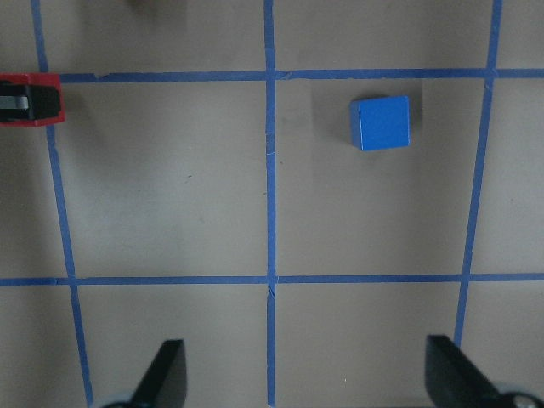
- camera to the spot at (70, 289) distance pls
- Roughly 19.1 inches.
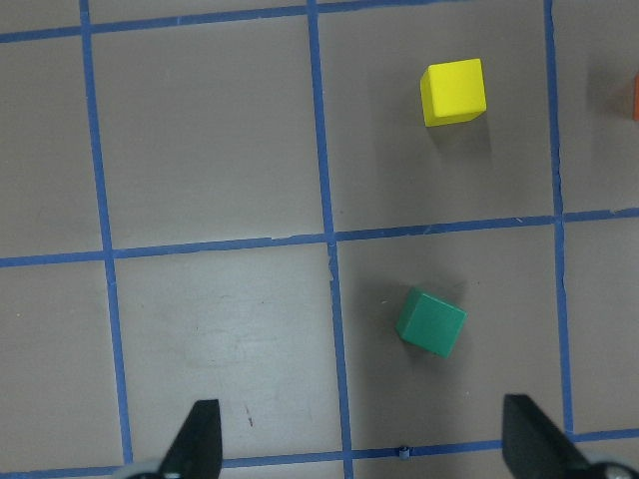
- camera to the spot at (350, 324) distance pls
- Roughly 19.4 inches.
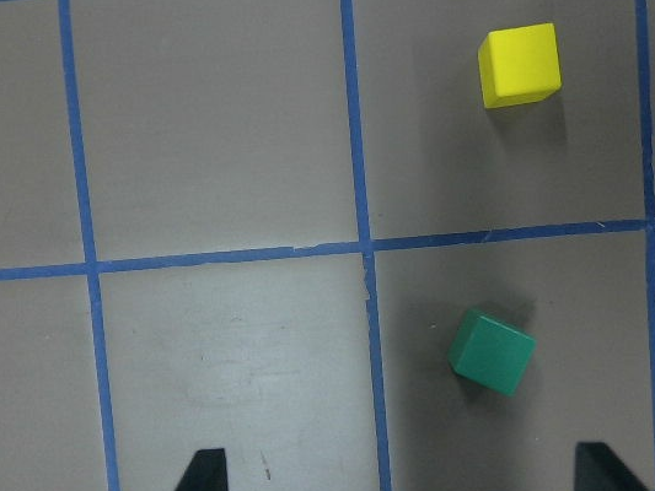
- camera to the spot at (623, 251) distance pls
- Roughly 18.2 inches.
